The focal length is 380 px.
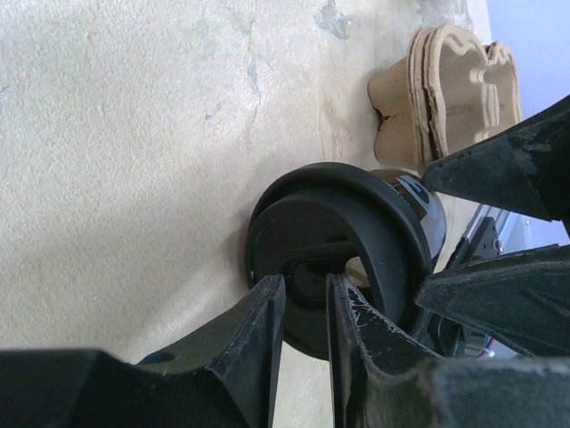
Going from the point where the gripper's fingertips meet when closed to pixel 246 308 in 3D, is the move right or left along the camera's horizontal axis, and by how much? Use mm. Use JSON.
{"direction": "left", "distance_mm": 19}

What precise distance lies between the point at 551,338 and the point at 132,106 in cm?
17.3

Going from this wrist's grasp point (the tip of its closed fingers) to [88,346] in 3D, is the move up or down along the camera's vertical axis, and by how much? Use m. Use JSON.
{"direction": "down", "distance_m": 0.020}

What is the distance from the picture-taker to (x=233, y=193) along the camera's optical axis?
185 mm

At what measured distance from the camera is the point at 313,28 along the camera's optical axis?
22.4cm

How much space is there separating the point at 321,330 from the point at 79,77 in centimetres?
12.7

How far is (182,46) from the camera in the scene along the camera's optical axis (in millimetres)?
166

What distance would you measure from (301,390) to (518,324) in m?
0.136

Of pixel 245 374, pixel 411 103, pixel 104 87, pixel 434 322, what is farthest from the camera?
pixel 434 322

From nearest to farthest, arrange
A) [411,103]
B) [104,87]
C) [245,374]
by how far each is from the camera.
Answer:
[245,374]
[104,87]
[411,103]

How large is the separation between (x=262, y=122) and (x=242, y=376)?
0.143 metres

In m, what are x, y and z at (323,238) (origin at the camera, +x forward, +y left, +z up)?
(0.152, -0.016, -0.010)

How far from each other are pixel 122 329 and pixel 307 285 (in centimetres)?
7.2

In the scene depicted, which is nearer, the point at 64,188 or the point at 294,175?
the point at 64,188

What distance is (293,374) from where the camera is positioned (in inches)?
8.44

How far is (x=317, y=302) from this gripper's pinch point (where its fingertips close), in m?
0.013

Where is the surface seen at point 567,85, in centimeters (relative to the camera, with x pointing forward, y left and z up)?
(48.9, -39.2, 17.9)

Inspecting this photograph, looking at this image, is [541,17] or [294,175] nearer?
[294,175]

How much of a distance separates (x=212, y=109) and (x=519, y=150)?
0.476ft

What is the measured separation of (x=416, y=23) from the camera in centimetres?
31.9

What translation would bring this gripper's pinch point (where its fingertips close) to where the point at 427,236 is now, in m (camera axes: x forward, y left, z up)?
(0.015, -0.054, 0.016)

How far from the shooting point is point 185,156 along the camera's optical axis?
0.167m

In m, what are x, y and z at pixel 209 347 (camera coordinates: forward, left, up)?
(0.082, 0.016, -0.028)

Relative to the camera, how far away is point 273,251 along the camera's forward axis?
166 millimetres

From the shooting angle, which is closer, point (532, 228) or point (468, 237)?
point (468, 237)

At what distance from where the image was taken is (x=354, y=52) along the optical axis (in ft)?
0.834

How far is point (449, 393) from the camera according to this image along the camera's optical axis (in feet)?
0.100
